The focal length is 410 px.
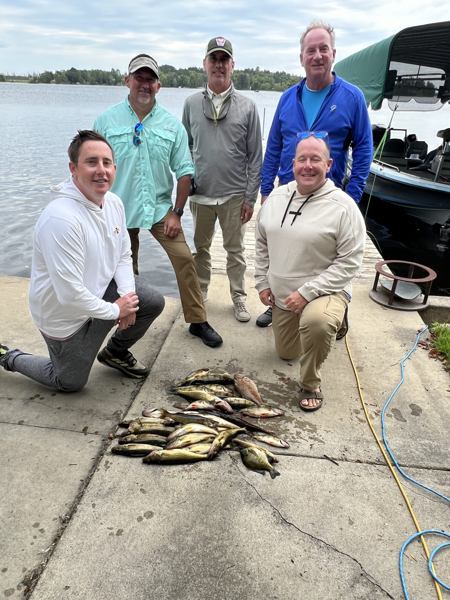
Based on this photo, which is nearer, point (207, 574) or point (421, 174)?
point (207, 574)

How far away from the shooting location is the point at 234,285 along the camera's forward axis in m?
4.32

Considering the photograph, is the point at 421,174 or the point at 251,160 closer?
the point at 251,160

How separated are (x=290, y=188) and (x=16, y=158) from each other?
16920mm

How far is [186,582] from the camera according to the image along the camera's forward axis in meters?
1.81

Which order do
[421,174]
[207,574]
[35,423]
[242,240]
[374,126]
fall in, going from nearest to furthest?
[207,574]
[35,423]
[242,240]
[421,174]
[374,126]

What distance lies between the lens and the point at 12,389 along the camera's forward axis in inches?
120

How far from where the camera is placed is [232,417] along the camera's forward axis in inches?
109

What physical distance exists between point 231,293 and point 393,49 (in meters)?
7.00

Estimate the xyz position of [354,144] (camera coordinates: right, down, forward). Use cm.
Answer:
(116, -138, 367)

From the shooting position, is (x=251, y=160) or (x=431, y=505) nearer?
(x=431, y=505)

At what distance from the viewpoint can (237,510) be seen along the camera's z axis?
216 cm

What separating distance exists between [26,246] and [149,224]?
20.6 ft

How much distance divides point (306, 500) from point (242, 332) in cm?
196

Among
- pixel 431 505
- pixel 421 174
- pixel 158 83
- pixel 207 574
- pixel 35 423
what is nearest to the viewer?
pixel 207 574

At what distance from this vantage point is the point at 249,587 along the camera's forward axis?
70.9 inches

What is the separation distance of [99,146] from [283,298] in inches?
67.5

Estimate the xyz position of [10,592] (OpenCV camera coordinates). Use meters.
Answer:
(-0.91, 1.23, 1.74)

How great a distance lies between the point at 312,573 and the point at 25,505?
1.46 meters

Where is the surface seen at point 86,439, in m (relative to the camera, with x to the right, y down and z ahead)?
(-0.87, 0.88, 2.59)

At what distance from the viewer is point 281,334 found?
343 cm

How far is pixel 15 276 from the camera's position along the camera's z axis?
6199 mm

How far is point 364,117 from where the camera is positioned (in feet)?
11.6
